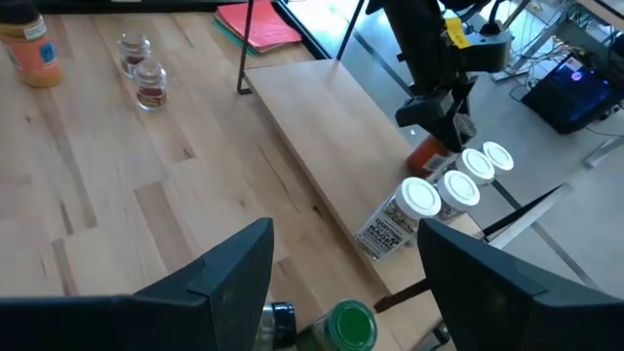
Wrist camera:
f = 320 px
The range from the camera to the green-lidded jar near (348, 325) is 260 mm.
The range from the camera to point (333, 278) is 395 mm.
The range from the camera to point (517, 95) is 2768 mm.
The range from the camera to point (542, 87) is 2618 mm.
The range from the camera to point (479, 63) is 357 mm.
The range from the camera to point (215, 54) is 570 mm.
